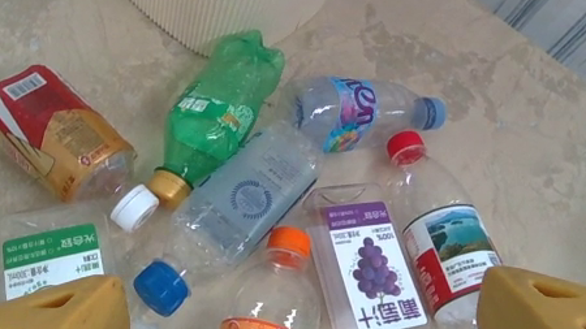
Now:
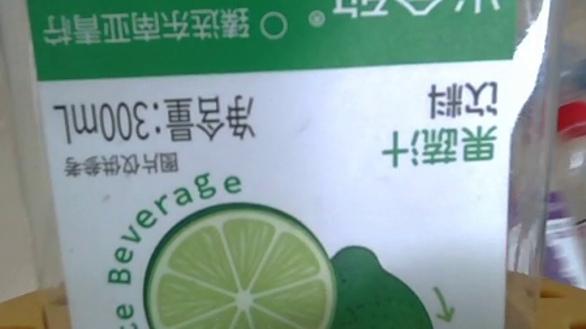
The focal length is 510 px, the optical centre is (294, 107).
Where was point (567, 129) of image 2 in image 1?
[399, 152]
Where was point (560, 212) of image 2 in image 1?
[384, 218]
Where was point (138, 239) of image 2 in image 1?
out of view
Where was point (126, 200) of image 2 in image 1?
out of view
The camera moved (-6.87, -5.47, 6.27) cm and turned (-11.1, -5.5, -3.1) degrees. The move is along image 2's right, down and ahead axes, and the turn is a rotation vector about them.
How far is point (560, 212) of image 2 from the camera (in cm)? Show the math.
Match in image 1: (384, 218)
Lens distortion: small
With the camera's turn undone = (384, 218) rotated by (11.1, 5.5, 3.1) degrees = (429, 125)
Shift in x = 429 - 560 = -131 px
Pixels from centre = 429 - 294 = 135 px
Depth = (focal length · move right - pixels from centre · move ahead) / shift = (510 · (-6.87) - 135 · 6.27) / (-131) = (-3503.7 - 846.45) / (-131) = -4350.15 / (-131) = 33.2 cm
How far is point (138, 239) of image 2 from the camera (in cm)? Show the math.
Match in image 1: out of view, so can't triangulate
Estimated depth ≈ 5.5 cm
